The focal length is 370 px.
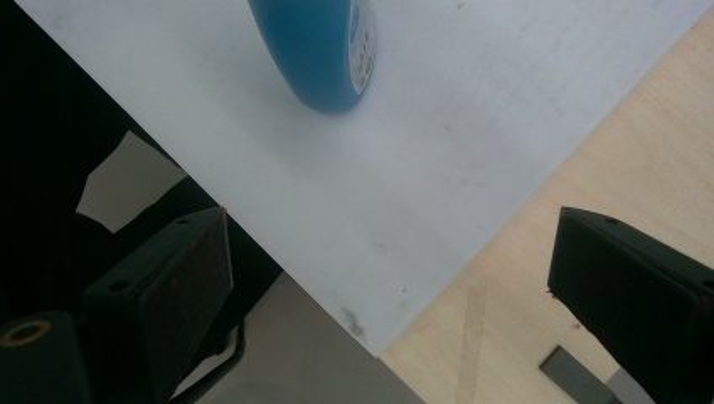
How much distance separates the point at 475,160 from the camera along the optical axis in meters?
0.265

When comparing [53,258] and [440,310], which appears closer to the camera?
[440,310]

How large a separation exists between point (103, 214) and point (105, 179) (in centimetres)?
10.4

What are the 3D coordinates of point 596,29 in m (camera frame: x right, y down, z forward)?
(0.168, -0.120, 0.253)

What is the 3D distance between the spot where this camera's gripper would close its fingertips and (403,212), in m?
0.162

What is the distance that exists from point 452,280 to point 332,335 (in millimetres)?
794

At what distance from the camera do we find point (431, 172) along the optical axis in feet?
0.883

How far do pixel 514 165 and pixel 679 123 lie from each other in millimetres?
111

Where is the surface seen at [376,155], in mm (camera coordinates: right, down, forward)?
(15, -34, 275)

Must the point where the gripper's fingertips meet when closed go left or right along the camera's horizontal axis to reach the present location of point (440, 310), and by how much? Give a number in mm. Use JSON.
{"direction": "right", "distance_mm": 52}

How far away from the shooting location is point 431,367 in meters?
0.268

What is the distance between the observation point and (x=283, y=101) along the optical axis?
0.938ft

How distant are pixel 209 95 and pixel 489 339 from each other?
28.5cm

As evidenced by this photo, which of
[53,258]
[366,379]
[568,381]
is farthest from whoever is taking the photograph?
[366,379]

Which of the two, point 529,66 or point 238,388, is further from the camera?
point 238,388

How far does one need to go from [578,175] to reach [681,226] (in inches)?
2.88

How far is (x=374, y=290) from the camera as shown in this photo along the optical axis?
27.4cm

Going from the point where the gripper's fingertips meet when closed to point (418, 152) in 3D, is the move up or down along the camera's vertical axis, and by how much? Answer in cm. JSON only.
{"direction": "up", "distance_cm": 4.3}

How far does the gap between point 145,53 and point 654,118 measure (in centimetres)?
39.0

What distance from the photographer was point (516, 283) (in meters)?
0.261

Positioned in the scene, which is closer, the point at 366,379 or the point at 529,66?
the point at 529,66

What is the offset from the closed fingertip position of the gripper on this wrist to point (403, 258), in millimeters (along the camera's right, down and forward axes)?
(26, 35, 159)

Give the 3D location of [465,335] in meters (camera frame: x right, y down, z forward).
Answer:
(0.079, 0.097, 0.265)

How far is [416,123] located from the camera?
0.889 feet

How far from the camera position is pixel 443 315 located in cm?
26.7

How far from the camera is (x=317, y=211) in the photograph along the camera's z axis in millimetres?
281

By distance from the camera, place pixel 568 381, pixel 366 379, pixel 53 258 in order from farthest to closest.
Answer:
pixel 366 379 > pixel 53 258 > pixel 568 381
